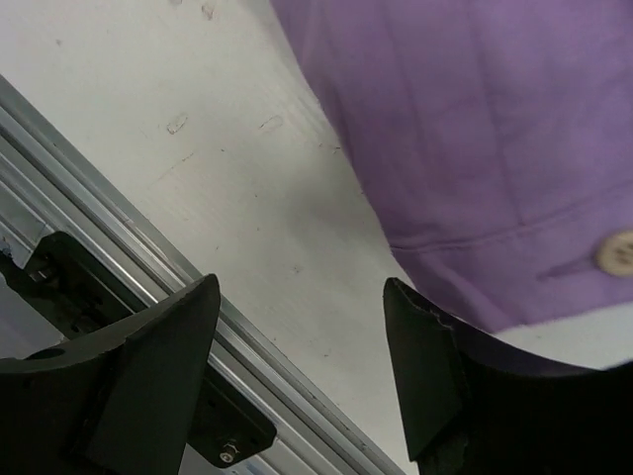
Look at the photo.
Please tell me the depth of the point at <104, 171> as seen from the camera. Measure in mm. 208
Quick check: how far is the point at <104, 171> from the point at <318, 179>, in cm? 12.0
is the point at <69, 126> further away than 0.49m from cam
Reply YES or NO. NO
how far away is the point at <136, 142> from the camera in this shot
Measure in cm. 19.4
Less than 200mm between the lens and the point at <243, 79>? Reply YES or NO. YES
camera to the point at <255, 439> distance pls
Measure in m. 0.273
